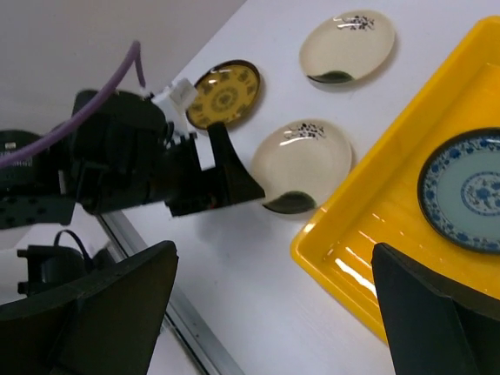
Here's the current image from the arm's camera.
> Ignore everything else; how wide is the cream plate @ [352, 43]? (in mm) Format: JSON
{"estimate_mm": 148}
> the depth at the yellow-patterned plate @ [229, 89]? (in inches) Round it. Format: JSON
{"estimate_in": 24}
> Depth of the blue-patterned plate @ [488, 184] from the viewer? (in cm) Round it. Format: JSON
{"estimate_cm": 38}
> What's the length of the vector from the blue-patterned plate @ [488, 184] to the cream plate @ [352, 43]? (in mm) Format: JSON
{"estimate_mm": 313}
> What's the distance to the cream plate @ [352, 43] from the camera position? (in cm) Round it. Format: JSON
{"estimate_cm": 54}
